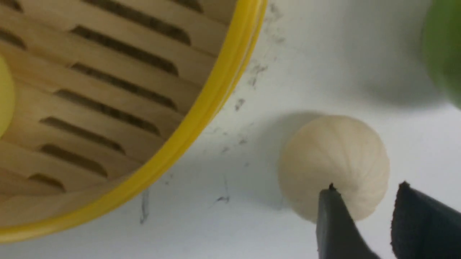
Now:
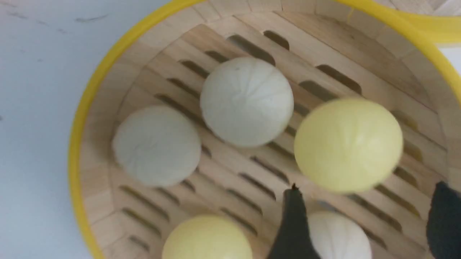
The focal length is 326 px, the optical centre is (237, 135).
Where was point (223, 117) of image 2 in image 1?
out of view
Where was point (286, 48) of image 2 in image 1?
out of view
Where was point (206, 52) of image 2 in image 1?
out of view
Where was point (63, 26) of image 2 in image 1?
out of view
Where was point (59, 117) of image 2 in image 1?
out of view
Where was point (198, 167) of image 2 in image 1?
out of view
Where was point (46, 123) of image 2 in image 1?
out of view
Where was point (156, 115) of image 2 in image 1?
out of view
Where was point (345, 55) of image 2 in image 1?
out of view
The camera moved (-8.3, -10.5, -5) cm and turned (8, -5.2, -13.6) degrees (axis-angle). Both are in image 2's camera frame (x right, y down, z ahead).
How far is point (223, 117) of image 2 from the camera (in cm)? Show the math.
Same point in image 1: out of view, so can't triangulate
Depth: about 17.5 cm
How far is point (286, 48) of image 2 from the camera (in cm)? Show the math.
Same point in image 1: out of view, so can't triangulate
Depth: about 19.7 cm
